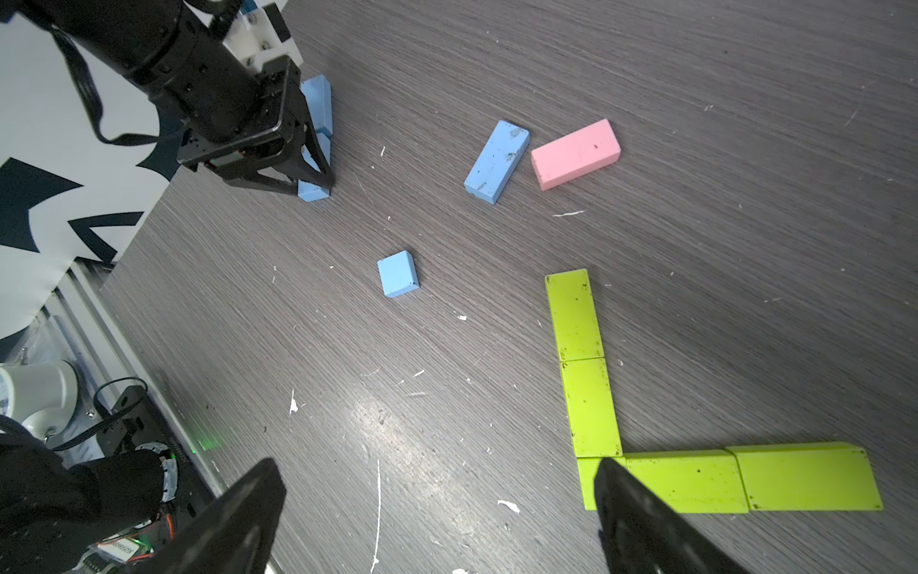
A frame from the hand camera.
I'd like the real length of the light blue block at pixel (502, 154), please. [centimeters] 6.3 cm.
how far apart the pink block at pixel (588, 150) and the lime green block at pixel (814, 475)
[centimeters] 23.0 cm.
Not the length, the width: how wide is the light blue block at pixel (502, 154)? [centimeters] 3.1 cm.
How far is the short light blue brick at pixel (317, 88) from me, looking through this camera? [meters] 0.346 m.
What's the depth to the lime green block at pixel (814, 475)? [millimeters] 181 mm.
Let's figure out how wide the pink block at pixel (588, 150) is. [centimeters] 3.2 cm.
